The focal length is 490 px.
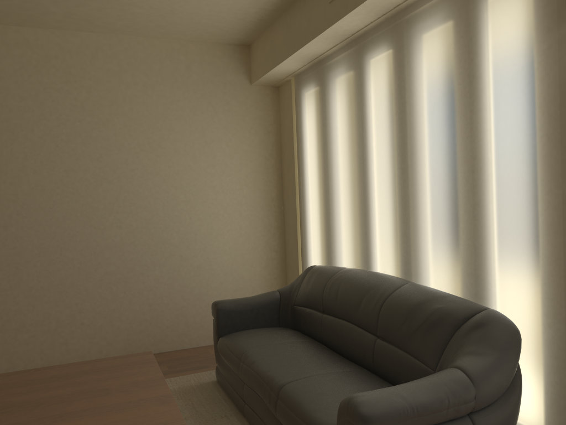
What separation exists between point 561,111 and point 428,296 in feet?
3.53

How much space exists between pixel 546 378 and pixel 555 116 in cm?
118

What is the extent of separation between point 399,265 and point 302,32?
1.95 meters

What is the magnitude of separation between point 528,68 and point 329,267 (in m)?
1.92

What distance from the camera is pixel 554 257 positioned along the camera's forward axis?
7.15 ft

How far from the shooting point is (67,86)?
14.4 ft

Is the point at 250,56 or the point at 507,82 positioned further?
the point at 250,56

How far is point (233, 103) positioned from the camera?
4956 millimetres

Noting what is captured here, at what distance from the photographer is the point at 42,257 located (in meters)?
4.31

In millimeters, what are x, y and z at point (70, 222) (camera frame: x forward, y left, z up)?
(4397, 1906, -92)

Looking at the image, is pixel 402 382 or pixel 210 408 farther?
pixel 210 408

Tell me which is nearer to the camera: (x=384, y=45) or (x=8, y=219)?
(x=384, y=45)

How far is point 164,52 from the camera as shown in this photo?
185 inches

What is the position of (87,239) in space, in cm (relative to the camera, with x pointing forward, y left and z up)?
(445, 178, -25)

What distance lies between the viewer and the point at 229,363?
11.0 ft

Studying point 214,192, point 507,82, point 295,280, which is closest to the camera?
point 507,82

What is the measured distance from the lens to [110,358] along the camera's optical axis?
3.04 meters

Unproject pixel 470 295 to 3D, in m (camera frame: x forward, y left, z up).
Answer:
(2.67, -1.02, -0.45)

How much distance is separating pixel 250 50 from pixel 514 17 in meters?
3.11

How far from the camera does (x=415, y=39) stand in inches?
118

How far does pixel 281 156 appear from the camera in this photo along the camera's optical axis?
16.9 ft

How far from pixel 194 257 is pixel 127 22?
221cm

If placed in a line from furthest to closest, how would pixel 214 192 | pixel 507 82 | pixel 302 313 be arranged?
pixel 214 192 > pixel 302 313 > pixel 507 82
